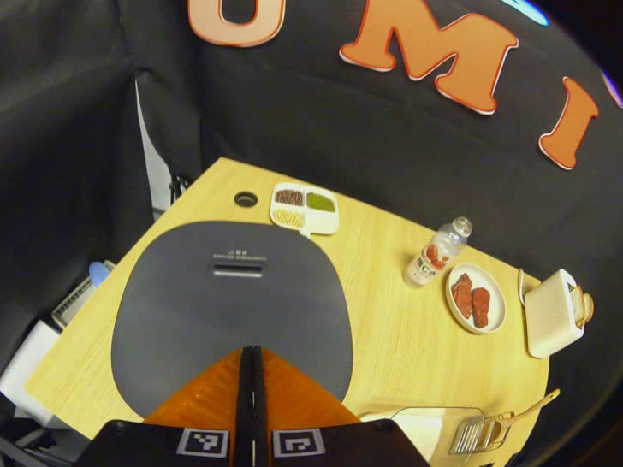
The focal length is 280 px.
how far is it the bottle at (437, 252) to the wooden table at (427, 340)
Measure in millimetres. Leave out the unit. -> 198
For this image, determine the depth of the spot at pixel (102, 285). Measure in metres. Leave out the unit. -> 0.387
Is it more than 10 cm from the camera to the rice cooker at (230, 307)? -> Yep.
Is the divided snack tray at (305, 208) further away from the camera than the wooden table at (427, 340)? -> Yep.
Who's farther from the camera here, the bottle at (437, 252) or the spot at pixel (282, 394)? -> bottle at (437, 252)
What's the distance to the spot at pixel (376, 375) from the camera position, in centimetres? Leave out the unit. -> 40.9
